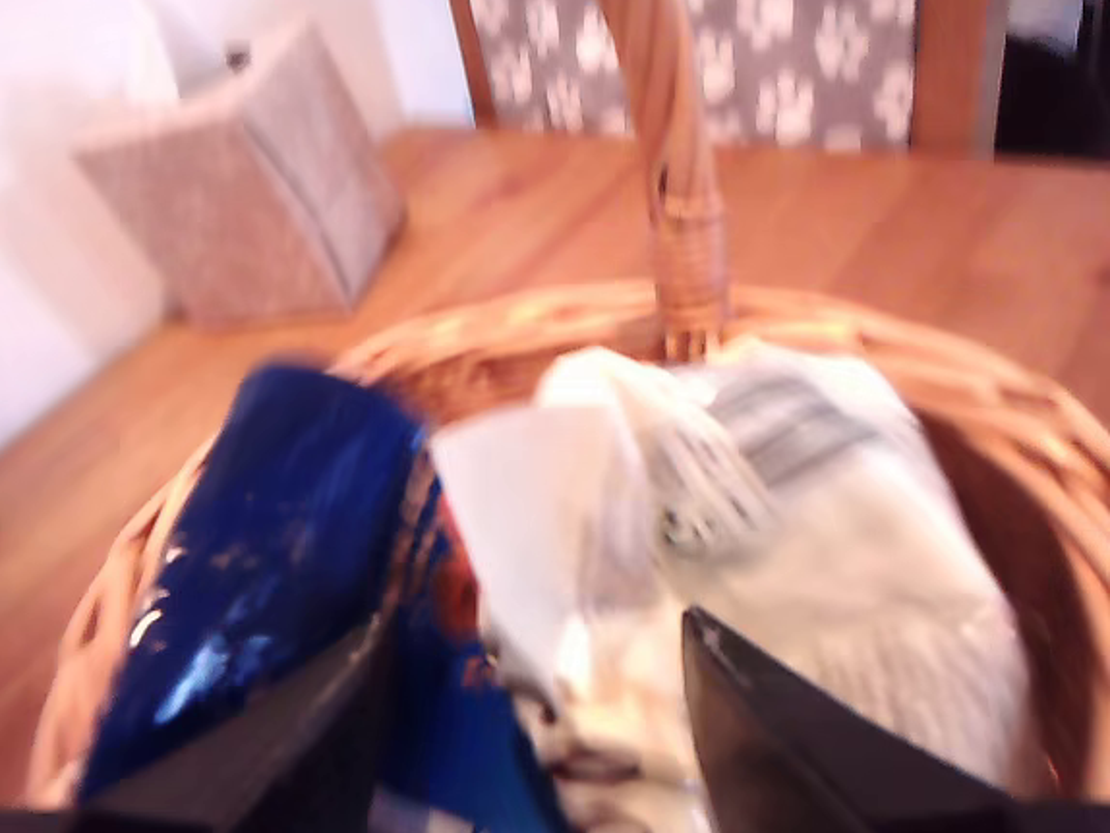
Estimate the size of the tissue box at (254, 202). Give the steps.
Physical size ~ 13.8 cm
Opposite edges: (151, 259), (370, 139)
Apparent size = sqrt((370 - 151)**2 + (259 - 139)**2) = 250 px
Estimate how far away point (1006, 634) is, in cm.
12.0
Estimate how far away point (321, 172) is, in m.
0.45
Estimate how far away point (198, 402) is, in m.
0.47
